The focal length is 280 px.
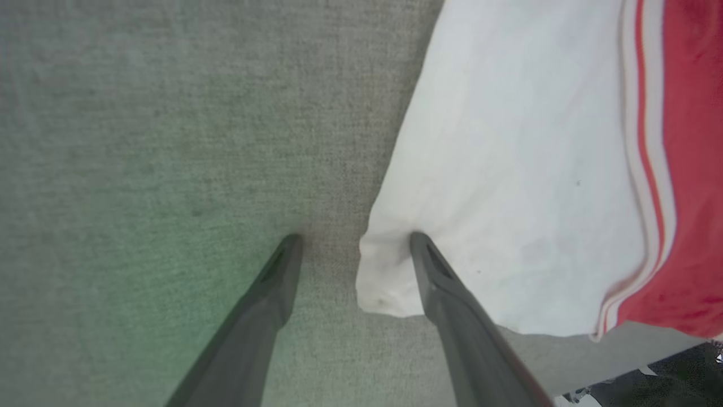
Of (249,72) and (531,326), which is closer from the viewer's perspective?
(249,72)

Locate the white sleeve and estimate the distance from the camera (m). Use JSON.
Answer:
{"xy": [508, 170], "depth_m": 0.097}

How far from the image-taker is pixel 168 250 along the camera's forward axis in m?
0.082

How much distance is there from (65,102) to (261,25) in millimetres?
52

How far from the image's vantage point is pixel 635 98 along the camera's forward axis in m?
0.099

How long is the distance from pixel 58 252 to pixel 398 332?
11.8 cm

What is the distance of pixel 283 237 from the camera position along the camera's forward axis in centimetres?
8.9

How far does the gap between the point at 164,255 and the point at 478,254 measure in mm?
108

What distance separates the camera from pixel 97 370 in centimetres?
9.2

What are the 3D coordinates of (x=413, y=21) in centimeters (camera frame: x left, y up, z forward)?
(-1.4, 5.4, 7.5)

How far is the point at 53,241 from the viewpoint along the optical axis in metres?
0.074

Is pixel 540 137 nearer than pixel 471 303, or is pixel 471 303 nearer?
pixel 471 303

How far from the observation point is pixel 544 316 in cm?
13.1

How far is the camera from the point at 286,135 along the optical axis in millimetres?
78

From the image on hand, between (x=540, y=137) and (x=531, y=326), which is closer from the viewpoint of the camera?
(x=540, y=137)

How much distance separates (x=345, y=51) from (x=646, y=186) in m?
0.137

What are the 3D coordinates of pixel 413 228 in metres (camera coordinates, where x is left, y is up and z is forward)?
(-0.018, -0.004, 0.097)

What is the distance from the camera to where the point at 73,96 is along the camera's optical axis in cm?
6.4
